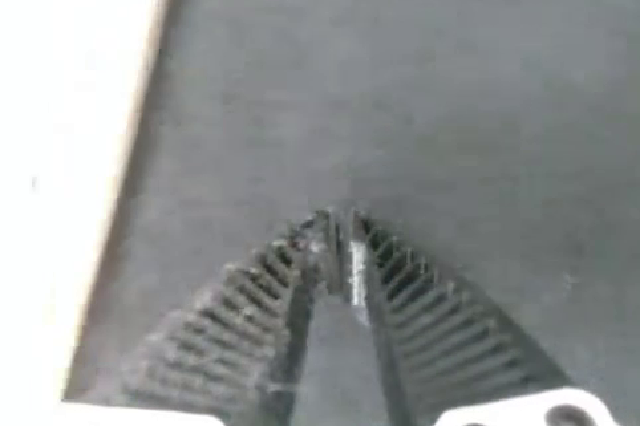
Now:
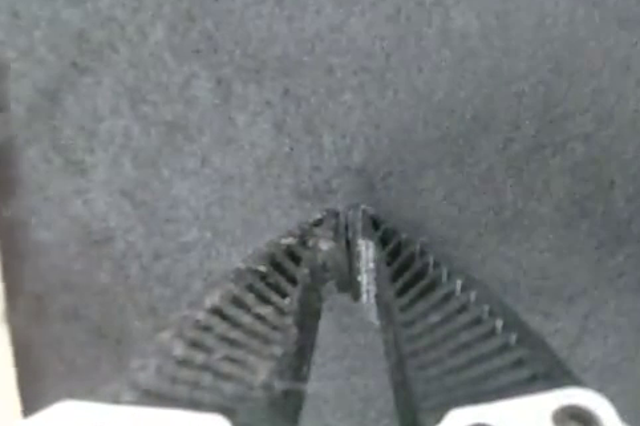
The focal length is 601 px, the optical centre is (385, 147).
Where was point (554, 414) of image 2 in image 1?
on the gripper
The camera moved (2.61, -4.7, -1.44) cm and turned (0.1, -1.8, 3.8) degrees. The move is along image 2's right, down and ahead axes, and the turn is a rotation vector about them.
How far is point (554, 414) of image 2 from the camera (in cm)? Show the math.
Same point in image 1: it moves with the camera, so can't triangulate
Depth: about 7.7 cm
